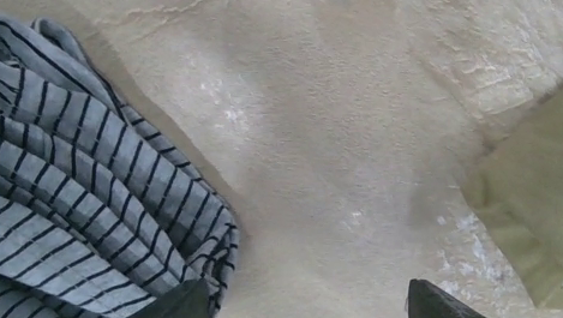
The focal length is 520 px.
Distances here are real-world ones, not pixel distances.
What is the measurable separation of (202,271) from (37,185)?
54mm

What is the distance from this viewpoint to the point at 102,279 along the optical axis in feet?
0.507

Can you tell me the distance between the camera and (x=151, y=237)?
0.512 feet

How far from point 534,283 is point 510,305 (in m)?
0.017

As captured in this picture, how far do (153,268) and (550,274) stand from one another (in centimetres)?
12.0

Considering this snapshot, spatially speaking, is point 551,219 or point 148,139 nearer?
point 551,219

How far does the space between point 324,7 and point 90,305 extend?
0.111m

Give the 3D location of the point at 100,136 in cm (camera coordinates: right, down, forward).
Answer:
(-5.2, -0.7, 15.3)

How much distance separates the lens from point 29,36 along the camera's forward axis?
0.144m

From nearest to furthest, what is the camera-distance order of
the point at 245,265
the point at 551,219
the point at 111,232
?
1. the point at 551,219
2. the point at 111,232
3. the point at 245,265

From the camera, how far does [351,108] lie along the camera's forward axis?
0.152 m

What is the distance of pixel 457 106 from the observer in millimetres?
146

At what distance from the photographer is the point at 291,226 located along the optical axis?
6.82 inches

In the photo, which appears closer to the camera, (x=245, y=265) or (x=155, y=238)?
(x=155, y=238)

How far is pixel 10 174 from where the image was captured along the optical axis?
0.146 metres

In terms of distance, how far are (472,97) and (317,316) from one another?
0.312 ft

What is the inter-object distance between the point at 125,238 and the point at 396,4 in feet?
0.329

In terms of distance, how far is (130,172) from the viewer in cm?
15.7

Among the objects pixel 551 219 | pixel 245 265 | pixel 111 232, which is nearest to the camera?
pixel 551 219

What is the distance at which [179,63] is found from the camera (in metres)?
0.155

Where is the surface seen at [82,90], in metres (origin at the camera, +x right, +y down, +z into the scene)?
(-0.056, -0.019, 0.151)

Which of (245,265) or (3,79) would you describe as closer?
(3,79)

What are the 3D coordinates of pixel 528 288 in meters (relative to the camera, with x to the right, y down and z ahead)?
(0.079, 0.042, 0.162)
